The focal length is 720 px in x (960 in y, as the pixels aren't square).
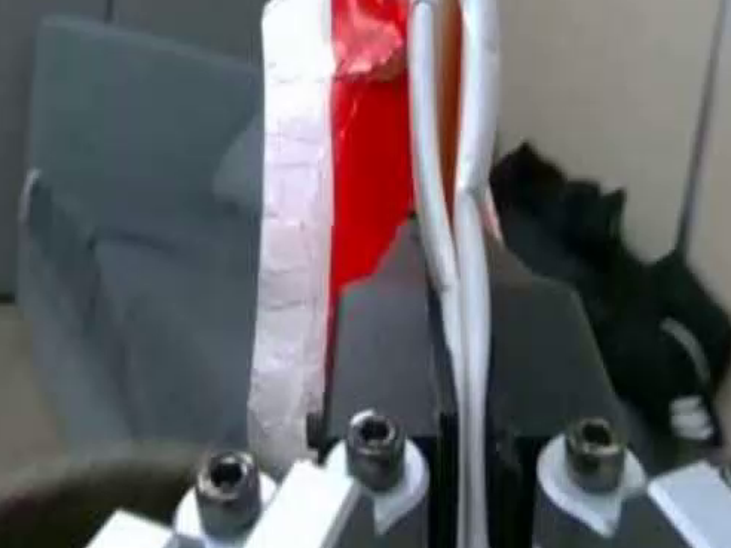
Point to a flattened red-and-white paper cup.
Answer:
(345,124)

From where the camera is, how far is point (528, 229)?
3.453 ft

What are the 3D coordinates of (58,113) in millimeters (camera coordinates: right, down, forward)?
(-680, -266, 1643)

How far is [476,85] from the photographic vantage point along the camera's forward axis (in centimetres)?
12.2

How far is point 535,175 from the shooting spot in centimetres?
114.1

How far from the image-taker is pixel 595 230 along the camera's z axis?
98.4 cm

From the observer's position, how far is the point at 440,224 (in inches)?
4.70

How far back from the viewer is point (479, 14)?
0.124m

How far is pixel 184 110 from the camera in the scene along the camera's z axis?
170.5 cm

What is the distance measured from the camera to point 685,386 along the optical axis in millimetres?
852
